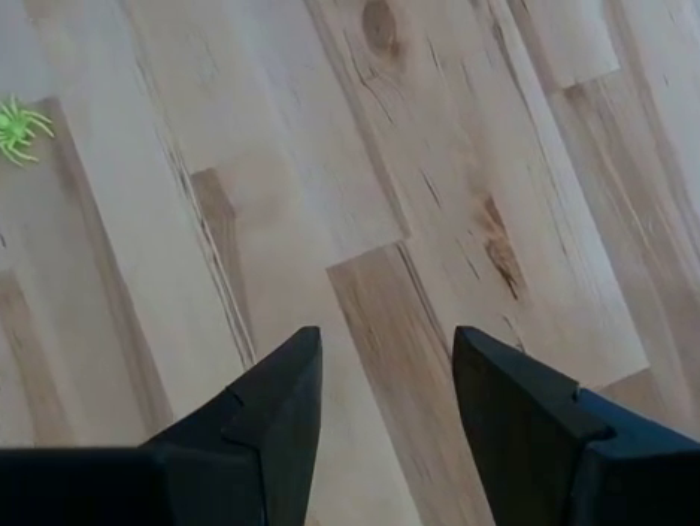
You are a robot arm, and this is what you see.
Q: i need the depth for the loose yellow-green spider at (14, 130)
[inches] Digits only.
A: 8.7
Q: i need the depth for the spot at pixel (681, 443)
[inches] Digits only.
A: 2.4
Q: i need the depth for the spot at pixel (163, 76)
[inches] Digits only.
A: 9.0
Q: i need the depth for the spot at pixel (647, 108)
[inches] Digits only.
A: 9.6
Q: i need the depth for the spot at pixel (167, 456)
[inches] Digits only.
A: 1.4
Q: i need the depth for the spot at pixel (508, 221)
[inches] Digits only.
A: 9.3
